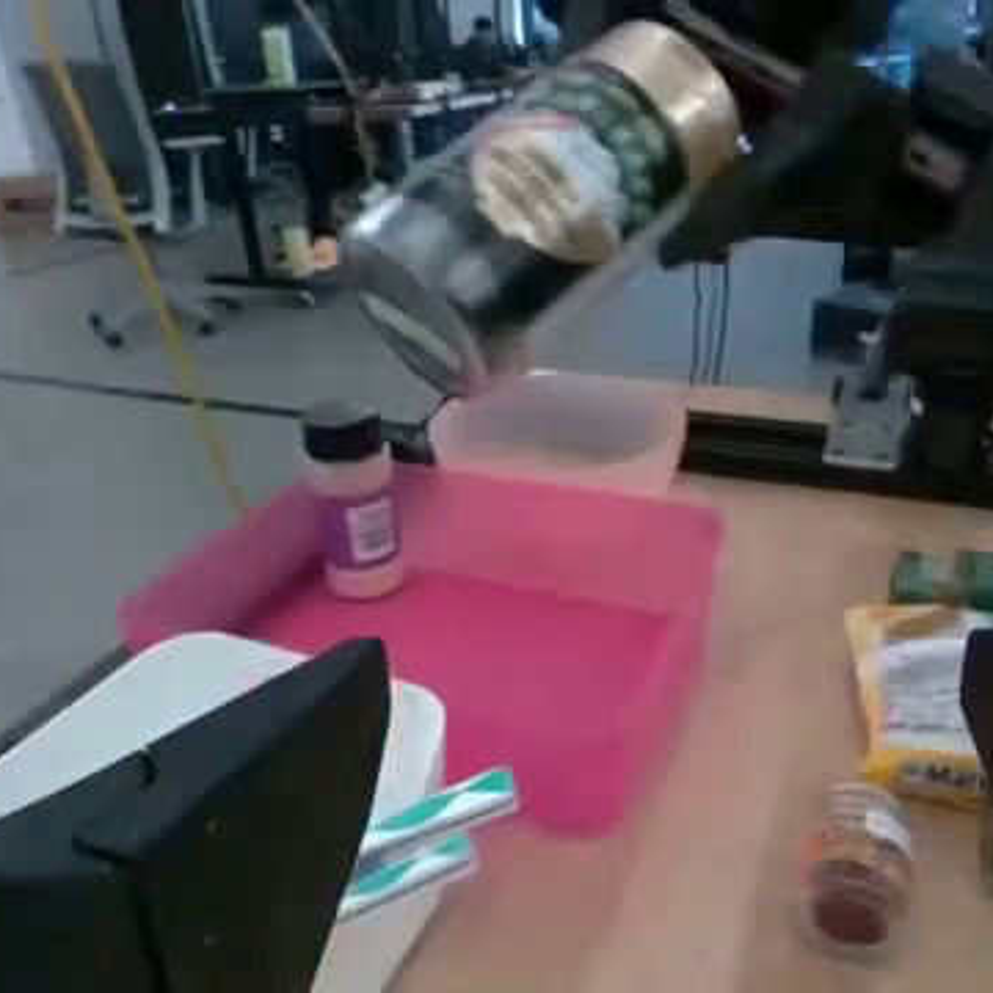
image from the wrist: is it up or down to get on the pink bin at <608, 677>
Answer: down
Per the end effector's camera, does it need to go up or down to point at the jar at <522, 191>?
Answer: up
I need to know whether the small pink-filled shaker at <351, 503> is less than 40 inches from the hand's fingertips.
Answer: Yes
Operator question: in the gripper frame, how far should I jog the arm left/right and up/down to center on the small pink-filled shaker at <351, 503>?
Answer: Left by 5.6 inches; down by 4.5 inches
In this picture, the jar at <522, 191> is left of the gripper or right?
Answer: left
